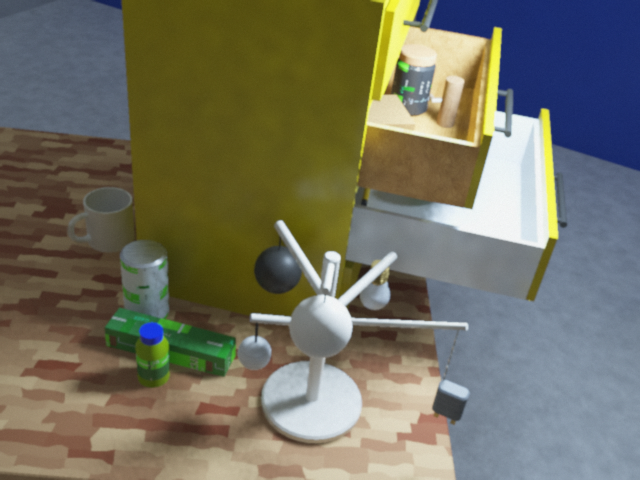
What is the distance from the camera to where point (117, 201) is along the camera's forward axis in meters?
1.23

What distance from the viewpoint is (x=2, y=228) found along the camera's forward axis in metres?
1.23

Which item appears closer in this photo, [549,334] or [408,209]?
[408,209]

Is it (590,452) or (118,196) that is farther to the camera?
(590,452)

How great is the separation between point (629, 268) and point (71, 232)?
2464 millimetres

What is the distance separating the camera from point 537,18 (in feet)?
11.53

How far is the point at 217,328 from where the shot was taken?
108.4 centimetres

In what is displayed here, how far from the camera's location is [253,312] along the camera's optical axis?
43.62 inches

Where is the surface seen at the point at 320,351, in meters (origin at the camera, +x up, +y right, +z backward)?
(-0.116, 0.001, -0.734)

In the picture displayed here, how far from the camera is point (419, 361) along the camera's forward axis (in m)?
1.07

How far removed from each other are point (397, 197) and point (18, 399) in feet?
2.12

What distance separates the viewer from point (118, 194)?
122.4cm

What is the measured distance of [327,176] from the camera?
937 mm

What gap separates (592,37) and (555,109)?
0.41 m

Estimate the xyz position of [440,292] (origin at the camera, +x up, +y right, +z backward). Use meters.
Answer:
(-0.200, 0.459, -2.689)

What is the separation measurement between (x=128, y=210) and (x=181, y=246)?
17.4 cm

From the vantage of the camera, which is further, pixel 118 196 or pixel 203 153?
pixel 118 196
